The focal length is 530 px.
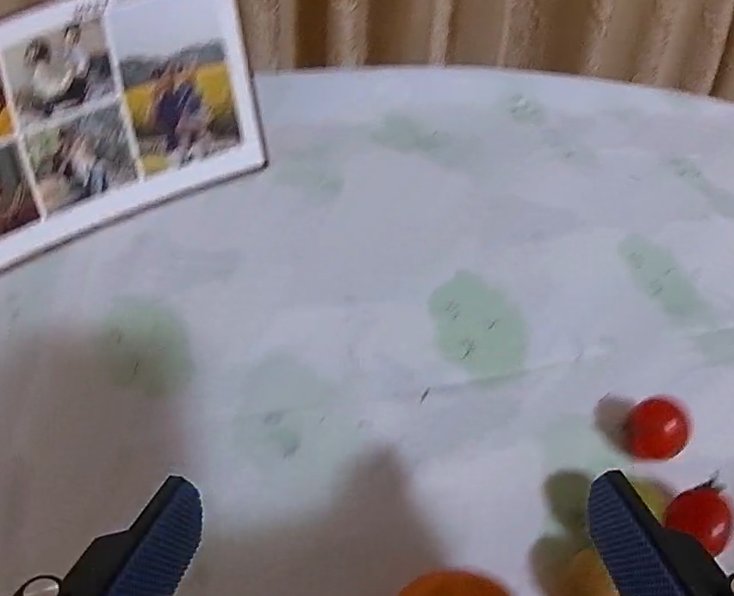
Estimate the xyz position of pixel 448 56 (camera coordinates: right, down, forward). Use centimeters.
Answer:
(12.6, -39.1, 78.6)

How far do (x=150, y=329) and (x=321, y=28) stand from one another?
2.100 ft

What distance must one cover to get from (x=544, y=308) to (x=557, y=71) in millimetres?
764

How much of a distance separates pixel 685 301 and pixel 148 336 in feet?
0.917

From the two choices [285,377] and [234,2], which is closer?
[285,377]

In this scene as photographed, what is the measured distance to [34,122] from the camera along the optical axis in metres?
0.249

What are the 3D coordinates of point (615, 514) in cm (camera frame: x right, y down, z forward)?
(5.0, 4.3, 9.1)

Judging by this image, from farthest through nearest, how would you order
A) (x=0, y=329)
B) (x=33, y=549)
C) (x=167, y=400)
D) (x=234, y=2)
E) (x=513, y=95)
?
1. (x=513, y=95)
2. (x=234, y=2)
3. (x=0, y=329)
4. (x=167, y=400)
5. (x=33, y=549)

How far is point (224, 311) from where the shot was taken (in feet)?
0.803

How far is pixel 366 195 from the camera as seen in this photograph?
315 mm

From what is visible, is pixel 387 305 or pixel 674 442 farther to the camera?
pixel 387 305

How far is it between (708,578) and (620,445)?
0.139 metres

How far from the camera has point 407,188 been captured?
1.058 ft

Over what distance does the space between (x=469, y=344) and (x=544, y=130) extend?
242 mm

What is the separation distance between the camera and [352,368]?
22.2 centimetres

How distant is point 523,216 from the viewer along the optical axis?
0.998ft

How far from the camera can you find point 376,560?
16.2cm

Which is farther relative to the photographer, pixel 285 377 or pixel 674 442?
pixel 285 377

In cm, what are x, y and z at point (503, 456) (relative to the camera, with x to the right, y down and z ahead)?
(5.2, 6.0, 19.1)

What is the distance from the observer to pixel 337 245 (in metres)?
0.281

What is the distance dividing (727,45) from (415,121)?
37.36 inches

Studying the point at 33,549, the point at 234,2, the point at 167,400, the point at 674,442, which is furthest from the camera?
the point at 234,2

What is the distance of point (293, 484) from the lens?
18.2 centimetres
